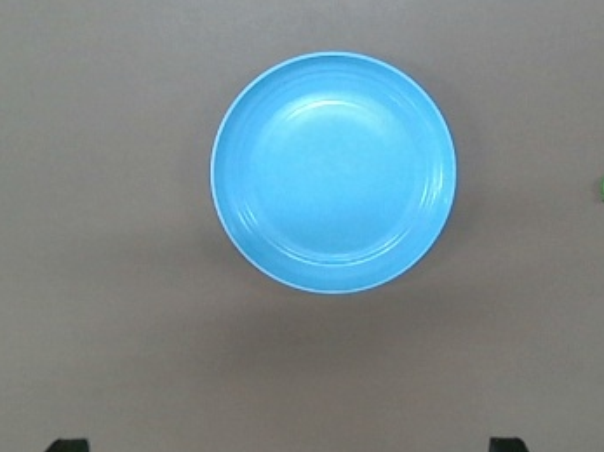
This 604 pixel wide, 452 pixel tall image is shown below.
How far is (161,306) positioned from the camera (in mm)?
597

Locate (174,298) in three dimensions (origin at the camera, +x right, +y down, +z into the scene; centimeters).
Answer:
(-11.0, 6.2, 59.5)

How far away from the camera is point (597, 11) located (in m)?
0.53

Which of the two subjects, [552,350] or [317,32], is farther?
[552,350]

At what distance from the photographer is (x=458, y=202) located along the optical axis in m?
0.57

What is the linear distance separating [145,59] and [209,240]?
0.16 metres

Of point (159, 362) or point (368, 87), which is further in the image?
point (159, 362)

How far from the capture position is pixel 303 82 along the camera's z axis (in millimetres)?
542

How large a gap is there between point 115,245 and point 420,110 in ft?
0.92

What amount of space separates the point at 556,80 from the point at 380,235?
19.4cm

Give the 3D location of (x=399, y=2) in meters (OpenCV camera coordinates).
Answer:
(0.079, -0.181, 0.534)

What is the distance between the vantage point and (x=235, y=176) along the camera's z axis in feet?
1.82

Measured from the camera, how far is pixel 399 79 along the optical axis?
52.4 centimetres

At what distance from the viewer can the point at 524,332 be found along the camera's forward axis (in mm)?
591

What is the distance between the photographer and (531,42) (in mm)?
537

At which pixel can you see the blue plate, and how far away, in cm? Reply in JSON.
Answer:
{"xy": [333, 172], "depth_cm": 56.1}

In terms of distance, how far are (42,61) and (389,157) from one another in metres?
0.29
